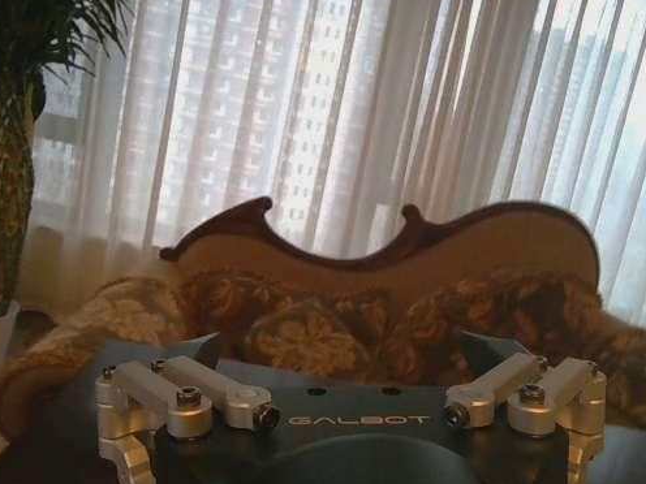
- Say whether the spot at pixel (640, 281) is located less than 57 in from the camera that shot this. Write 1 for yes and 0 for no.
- 0
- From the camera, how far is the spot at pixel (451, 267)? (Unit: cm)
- 193.7 cm
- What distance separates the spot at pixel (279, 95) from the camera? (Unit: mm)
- 2425 mm
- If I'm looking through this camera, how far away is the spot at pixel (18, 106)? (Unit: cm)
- 169.5 cm
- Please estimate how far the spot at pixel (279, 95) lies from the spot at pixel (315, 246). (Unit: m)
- 0.753 m
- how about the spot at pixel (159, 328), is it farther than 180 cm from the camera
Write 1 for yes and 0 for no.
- 0
